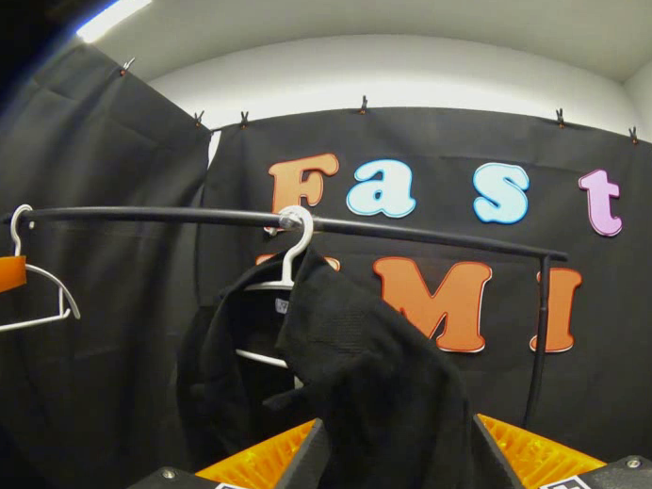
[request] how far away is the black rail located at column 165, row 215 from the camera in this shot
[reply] 339mm
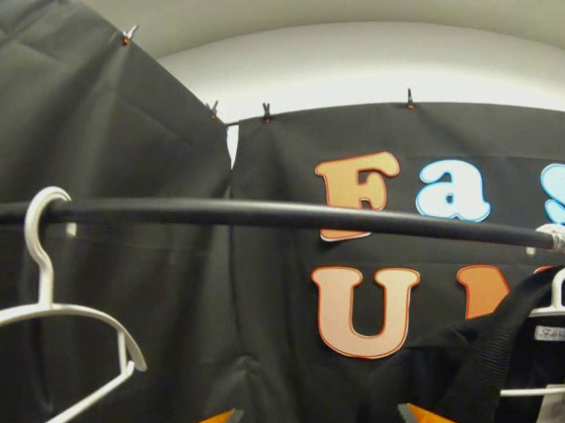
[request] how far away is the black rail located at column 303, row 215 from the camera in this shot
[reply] 203mm
